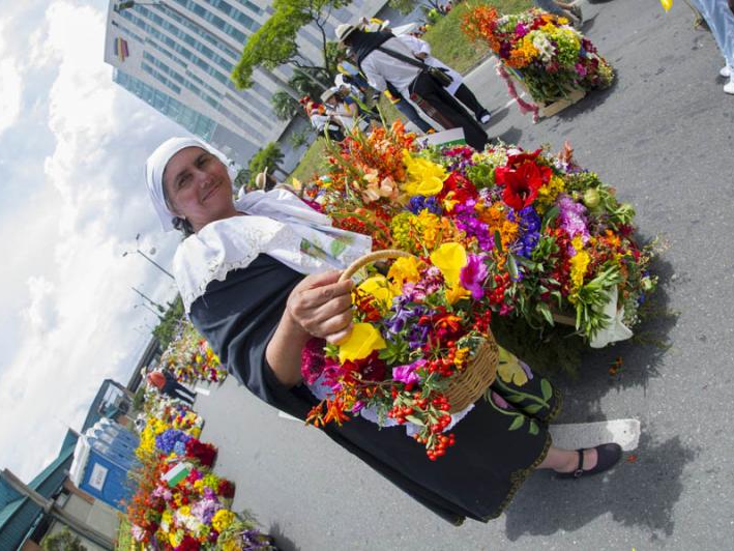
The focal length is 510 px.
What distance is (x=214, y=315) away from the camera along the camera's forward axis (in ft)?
7.60

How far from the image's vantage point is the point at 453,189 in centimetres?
295

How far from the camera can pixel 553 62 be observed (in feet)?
17.4

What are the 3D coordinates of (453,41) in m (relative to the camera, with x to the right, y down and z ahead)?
(2.27, -6.09, 13.31)

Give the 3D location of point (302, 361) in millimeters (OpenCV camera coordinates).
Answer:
(-250, 337, 1999)

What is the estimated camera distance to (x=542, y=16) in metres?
5.53

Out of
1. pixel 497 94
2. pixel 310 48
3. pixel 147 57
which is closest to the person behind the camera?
pixel 497 94

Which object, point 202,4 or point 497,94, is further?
point 202,4

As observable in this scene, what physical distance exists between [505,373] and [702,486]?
1.00 meters

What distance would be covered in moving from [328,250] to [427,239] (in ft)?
1.55

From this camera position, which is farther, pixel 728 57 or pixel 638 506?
pixel 728 57

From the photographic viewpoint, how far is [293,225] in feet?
8.42

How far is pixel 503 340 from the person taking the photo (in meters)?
3.25

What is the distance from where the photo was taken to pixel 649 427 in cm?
274

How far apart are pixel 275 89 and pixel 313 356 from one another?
6463cm

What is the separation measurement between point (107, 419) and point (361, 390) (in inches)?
536

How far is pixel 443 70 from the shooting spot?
616 centimetres

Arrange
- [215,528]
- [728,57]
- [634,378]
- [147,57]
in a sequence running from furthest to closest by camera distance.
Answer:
[147,57]
[215,528]
[728,57]
[634,378]

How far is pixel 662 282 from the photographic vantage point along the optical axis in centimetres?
328

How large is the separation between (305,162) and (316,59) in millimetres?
32909

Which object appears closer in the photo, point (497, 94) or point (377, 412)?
point (377, 412)

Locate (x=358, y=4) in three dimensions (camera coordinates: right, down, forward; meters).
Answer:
(-0.83, -27.48, 51.96)

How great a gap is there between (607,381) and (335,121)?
6139mm
